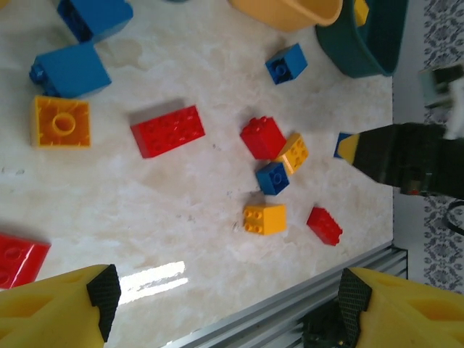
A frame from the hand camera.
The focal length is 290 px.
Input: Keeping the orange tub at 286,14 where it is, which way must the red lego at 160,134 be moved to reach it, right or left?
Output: right
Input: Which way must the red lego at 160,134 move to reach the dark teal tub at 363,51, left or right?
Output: right
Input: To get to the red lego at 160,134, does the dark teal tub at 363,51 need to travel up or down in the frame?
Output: down
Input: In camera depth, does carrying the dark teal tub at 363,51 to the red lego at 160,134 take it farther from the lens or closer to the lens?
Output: closer
